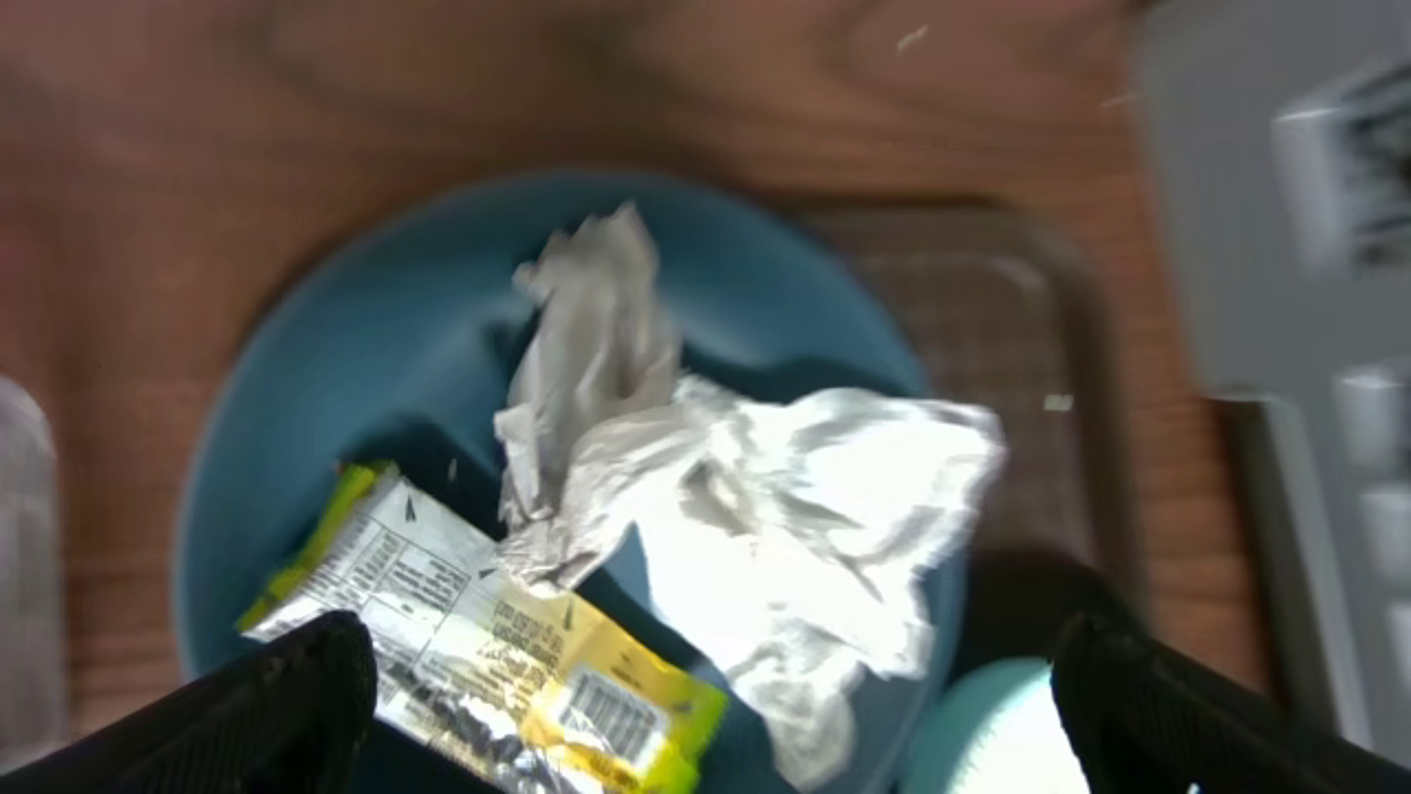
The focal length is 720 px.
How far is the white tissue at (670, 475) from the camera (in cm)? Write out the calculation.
True size: about 13.4 cm
Edges: (517, 390), (929, 620)
Apparent size = sqrt((929 - 517)^2 + (620 - 390)^2) = 472 px
Depth = focal length * true size / apparent size = 720 * 13.4 / 472 = 20.4 cm
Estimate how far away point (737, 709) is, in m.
0.234
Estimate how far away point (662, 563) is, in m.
0.217
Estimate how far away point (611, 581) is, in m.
0.229
